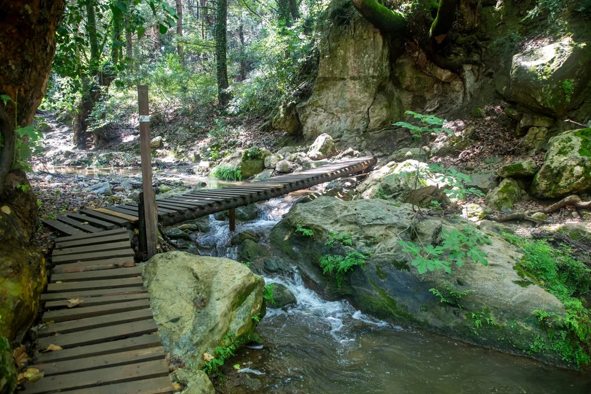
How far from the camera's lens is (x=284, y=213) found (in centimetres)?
809

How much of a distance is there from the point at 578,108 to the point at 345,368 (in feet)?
26.9

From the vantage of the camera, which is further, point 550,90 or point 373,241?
point 550,90

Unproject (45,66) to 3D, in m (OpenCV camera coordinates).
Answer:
(-2.40, -1.25, 3.43)

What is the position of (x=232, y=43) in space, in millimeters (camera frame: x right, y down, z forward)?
(-4179, -10173, 23672)

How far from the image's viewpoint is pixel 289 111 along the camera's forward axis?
536 inches

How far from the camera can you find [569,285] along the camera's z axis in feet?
16.0

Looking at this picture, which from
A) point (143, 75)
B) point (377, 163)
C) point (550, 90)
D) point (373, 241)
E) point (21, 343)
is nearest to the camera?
point (21, 343)

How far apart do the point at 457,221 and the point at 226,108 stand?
14.4 meters

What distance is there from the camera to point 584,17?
7.96 metres

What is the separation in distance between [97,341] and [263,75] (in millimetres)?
14369

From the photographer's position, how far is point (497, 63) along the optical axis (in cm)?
1031

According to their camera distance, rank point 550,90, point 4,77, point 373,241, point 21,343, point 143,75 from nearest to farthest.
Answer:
1. point 21,343
2. point 4,77
3. point 373,241
4. point 550,90
5. point 143,75

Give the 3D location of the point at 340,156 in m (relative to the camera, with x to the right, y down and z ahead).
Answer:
(1.44, -1.30, 11.38)

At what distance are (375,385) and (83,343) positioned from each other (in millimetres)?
2475

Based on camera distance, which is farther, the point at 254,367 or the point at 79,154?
the point at 79,154

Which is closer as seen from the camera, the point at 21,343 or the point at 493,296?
the point at 21,343

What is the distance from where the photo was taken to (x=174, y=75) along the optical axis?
17.0 m

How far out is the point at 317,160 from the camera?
1138 centimetres

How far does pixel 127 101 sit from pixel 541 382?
1924 centimetres

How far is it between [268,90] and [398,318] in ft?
41.7

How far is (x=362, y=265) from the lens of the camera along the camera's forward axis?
15.5 ft

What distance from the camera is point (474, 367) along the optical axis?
3.51 meters
